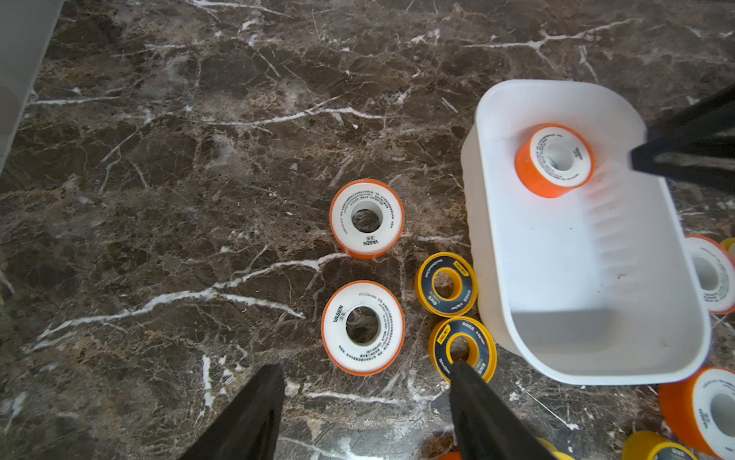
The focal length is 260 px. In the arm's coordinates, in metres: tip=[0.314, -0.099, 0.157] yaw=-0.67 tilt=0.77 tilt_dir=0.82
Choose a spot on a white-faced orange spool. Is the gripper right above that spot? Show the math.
White-faced orange spool: pixel (362, 328)
Spot straight below the gripper: (353, 342)
Offset right in the picture: about 0.010 m
Offset up in the picture: about 0.009 m
Picture right, in the arm's axes = (cos(yaw), sin(yaw)) = (cos(-0.67), sin(-0.67)) = (0.784, -0.621)
Picture up, in the arm's axes = (-sin(yaw), cos(yaw)) = (0.621, 0.784)
Move = offset right * picture right + offset up * picture up = 0.010 * (0.784, -0.621) + 0.009 * (0.621, 0.784) = (0.013, 0.001) m
Goal = tip + move = (0.314, -0.099) + (0.013, 0.001) = (0.327, -0.098) m
Length of the move = sqrt(0.013^2 + 0.001^2) = 0.013 m
Lined up (within 0.02 m)? 0.013 < 0.02, so yes
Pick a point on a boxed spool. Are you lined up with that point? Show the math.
Boxed spool: pixel (554, 160)
Spot straight below the gripper: (353, 342)
Offset right in the picture: about 0.211 m
Offset up in the picture: about 0.166 m
Picture right, in the arm's axes = (cos(yaw), sin(yaw)) = (cos(-0.67), sin(-0.67)) = (0.784, -0.621)
Picture up, in the arm's axes = (-sin(yaw), cos(yaw)) = (0.621, 0.784)
Move = offset right * picture right + offset up * picture up = 0.211 * (0.784, -0.621) + 0.166 * (0.621, 0.784) = (0.269, -0.001) m
Goal = tip + move = (0.314, -0.099) + (0.269, -0.001) = (0.583, -0.100) m
Length of the move = sqrt(0.269^2 + (-0.001)^2) = 0.269 m
Lined up (within 0.02 m)? 0.269 >= 0.02, so no
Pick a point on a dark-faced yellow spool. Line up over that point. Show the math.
Dark-faced yellow spool: pixel (464, 347)
Spot straight below the gripper: (353, 342)
Offset right in the picture: about 0.104 m
Offset up in the picture: about -0.008 m
Picture right, in the arm's axes = (cos(yaw), sin(yaw)) = (cos(-0.67), sin(-0.67)) = (0.784, -0.621)
Picture up, in the arm's axes = (-sin(yaw), cos(yaw)) = (0.621, 0.784)
Move = offset right * picture right + offset up * picture up = 0.104 * (0.784, -0.621) + (-0.008) * (0.621, 0.784) = (0.077, -0.071) m
Goal = tip + move = (0.314, -0.099) + (0.077, -0.071) = (0.391, -0.170) m
Length of the move = sqrt(0.077^2 + (-0.071)^2) = 0.105 m
Already lined up (within 0.02 m)? 0.105 >= 0.02, so no
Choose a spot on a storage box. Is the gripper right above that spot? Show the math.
Storage box: pixel (489, 246)
Spot straight below the gripper: (353, 342)
Offset right in the picture: about 0.108 m
Offset up in the picture: about 0.069 m
Picture right, in the arm's axes = (cos(yaw), sin(yaw)) = (cos(-0.67), sin(-0.67)) = (0.784, -0.621)
Picture up, in the arm's axes = (-sin(yaw), cos(yaw)) = (0.621, 0.784)
Move = offset right * picture right + offset up * picture up = 0.108 * (0.784, -0.621) + 0.069 * (0.621, 0.784) = (0.128, -0.013) m
Goal = tip + move = (0.314, -0.099) + (0.128, -0.013) = (0.442, -0.112) m
Length of the move = sqrt(0.128^2 + (-0.013)^2) = 0.129 m
Lined up (within 0.02 m)? 0.129 >= 0.02, so no
